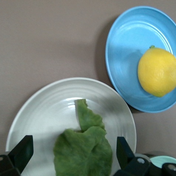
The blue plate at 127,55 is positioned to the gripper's right.
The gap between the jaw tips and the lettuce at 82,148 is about 5.5 cm.
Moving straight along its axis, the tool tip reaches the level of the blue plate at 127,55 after 11.3 cm.
